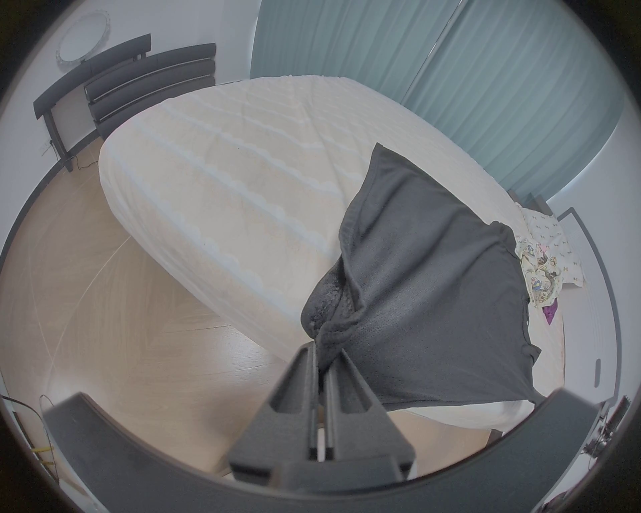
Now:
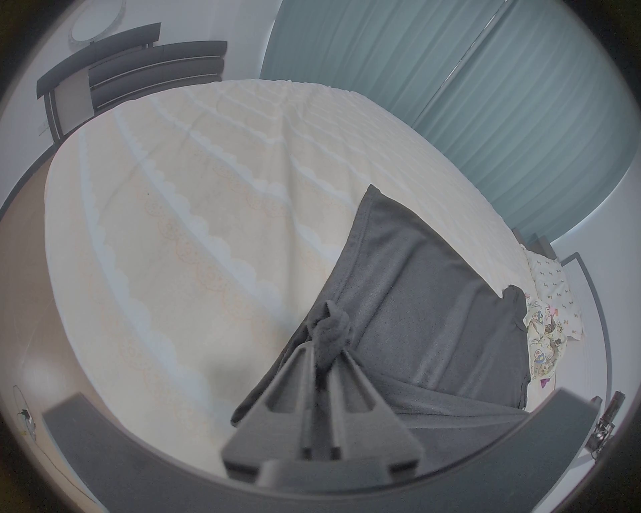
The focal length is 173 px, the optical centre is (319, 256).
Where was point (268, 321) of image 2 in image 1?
[330, 200]
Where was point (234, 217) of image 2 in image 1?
[298, 159]
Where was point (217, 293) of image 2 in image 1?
[301, 189]
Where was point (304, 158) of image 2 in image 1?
[324, 131]
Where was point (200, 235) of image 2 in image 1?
[282, 166]
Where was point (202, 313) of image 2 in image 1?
[295, 197]
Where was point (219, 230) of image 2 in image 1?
[292, 165]
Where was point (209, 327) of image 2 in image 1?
[300, 202]
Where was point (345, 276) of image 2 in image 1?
[364, 186]
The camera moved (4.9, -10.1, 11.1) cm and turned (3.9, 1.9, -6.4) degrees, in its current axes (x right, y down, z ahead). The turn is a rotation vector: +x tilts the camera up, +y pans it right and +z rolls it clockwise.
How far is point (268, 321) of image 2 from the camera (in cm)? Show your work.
In image 1: (330, 200)
Lens distortion: small
Corrected for the turn = (330, 200) rotated by (-3.9, -1.9, 6.4) degrees = (329, 214)
Parallax in y = 214 - 321 = -107 px
Pixels from centre = 214 - 256 = -42 px
Depth = (focal length * move down - pixels from centre * move ahead) / parallax = (173 * (-10.1) - (-42) * 11.1) / (-107) = (-1747.3 - (-466.2)) / (-107) = -1281.1 / (-107) = 12.0 cm
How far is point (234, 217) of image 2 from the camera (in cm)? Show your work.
In image 1: (298, 159)
Lens distortion: too large to triangulate
Depth by eye: about 14.2 cm
